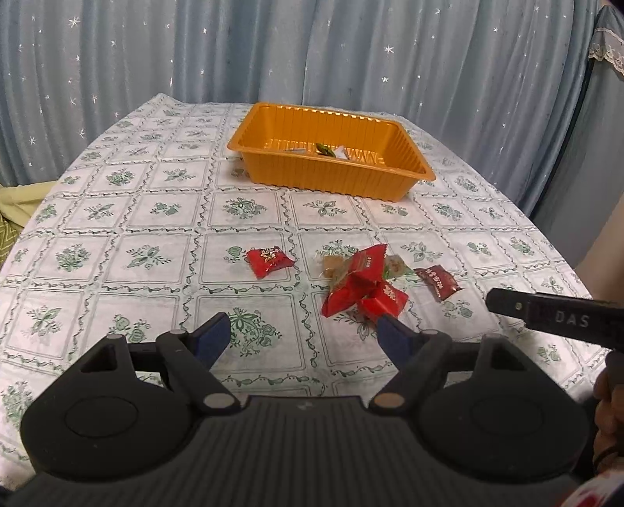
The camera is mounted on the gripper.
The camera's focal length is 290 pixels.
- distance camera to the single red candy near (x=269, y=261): 268 millimeters
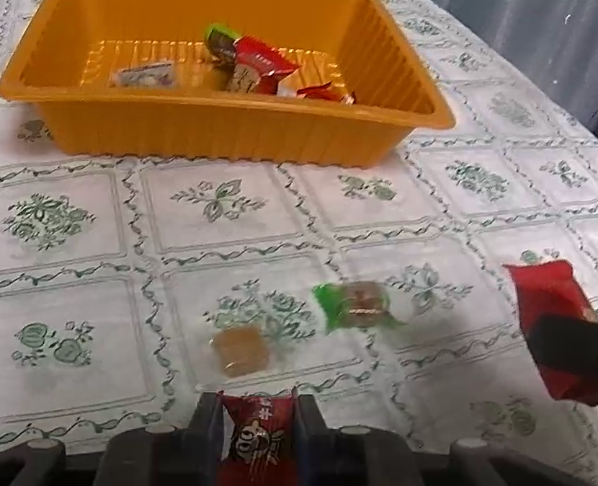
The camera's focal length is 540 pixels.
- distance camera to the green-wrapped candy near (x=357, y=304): 280 millimeters
